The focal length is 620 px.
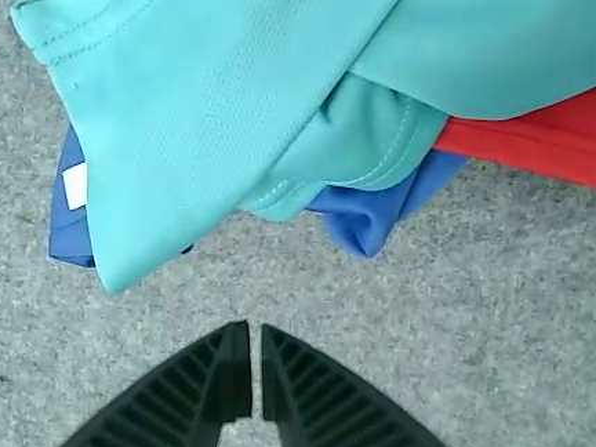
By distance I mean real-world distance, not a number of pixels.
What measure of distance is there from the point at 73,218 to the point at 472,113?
0.501 feet

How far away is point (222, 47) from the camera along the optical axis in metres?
0.17

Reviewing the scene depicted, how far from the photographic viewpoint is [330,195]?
8.63 inches

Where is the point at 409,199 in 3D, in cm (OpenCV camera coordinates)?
(4.3, -0.9, 24.3)

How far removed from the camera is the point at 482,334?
0.25 metres

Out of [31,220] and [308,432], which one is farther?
[31,220]

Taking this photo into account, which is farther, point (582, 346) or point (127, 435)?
point (582, 346)

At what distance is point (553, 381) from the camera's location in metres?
0.25

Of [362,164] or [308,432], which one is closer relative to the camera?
[308,432]

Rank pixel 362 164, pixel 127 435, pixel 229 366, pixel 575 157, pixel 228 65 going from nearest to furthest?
pixel 127 435, pixel 229 366, pixel 228 65, pixel 362 164, pixel 575 157

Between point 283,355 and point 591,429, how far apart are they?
7.21 inches

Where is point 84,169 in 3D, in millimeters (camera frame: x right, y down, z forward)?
(-71, -18, 205)

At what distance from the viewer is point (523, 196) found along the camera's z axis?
0.24 m

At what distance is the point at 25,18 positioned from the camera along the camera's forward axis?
0.19 m

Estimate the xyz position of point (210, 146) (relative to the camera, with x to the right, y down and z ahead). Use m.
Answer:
(-0.025, -0.022, 0.180)

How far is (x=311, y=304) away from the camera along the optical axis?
10.46 inches

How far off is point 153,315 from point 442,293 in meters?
0.13

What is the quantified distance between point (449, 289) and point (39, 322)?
0.19 metres

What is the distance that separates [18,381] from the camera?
29.9 cm

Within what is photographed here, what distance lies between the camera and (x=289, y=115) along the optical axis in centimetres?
17.7

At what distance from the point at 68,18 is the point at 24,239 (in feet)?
0.45

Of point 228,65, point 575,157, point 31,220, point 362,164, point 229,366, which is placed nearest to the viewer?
point 229,366
